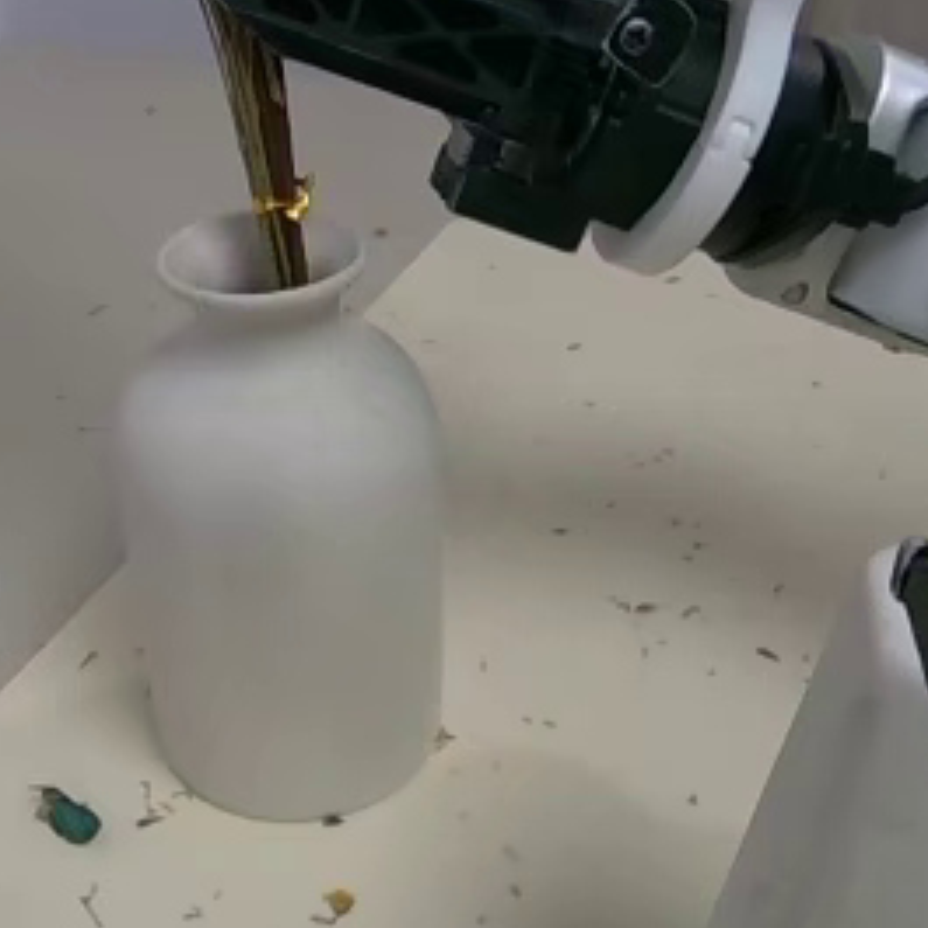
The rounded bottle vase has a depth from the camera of 30.1 cm.
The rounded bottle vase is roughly 7.4 cm across.
